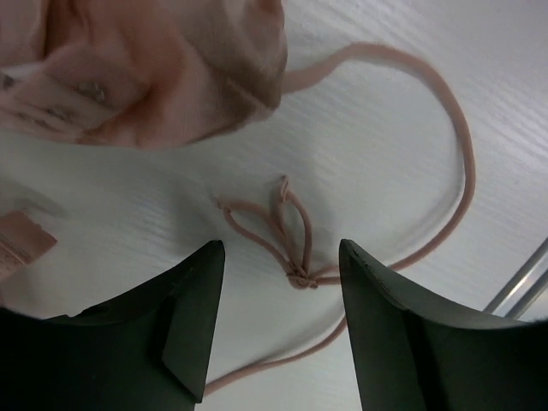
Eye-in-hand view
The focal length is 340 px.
(1) To reach the bra near 145,68, does the strap knot near 300,276 need to go left or right, judging by the image? Answer in JSON.
Solution: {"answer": "left"}
(2) To end up at the strap knot near 300,276, does the bra near 145,68 have to move farther from the camera or closer to it? Answer in JSON.
Solution: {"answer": "farther"}
(3) Should the strap knot near 300,276 go down or up in the frame in order to reach the bra near 145,68? Answer in JSON.
Solution: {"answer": "up"}
